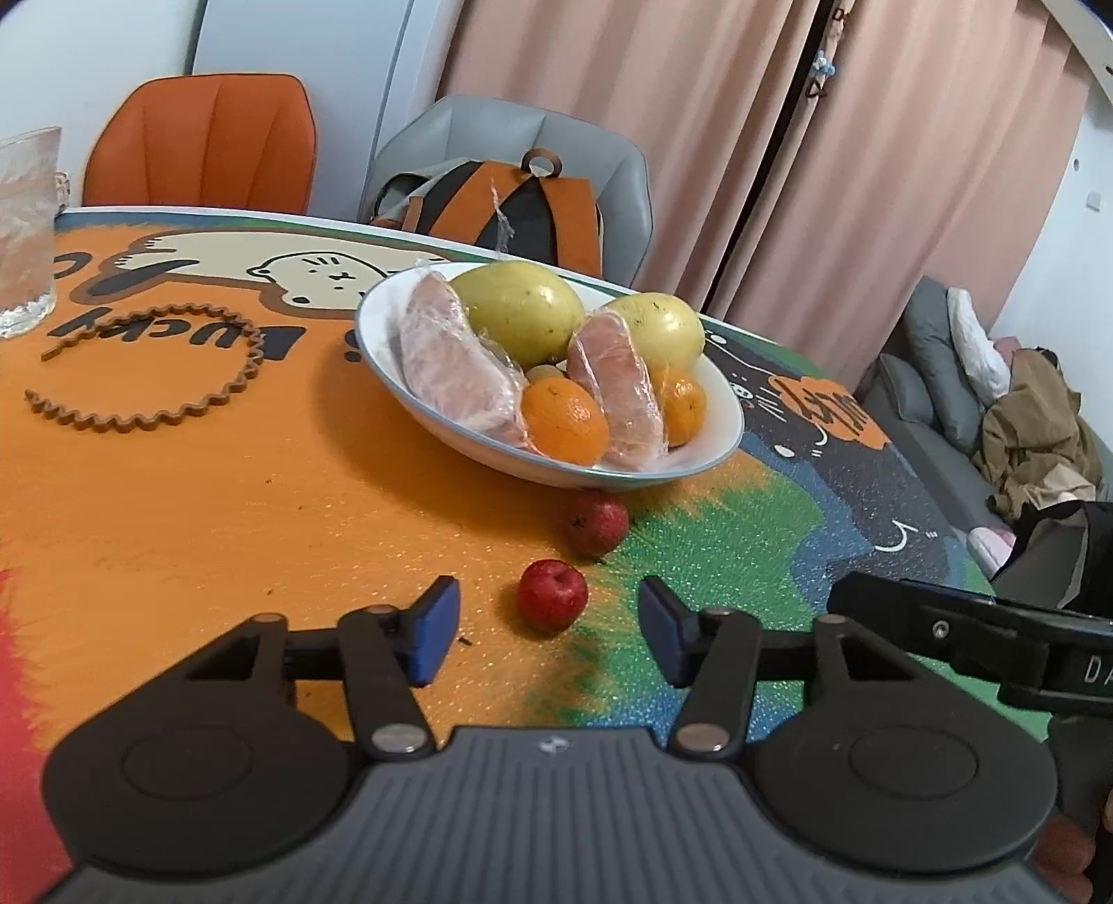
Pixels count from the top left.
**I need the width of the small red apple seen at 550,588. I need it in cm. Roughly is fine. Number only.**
2

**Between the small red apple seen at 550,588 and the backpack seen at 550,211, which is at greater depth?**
backpack

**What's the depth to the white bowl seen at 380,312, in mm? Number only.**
247

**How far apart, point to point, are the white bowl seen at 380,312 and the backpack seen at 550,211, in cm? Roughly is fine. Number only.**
55

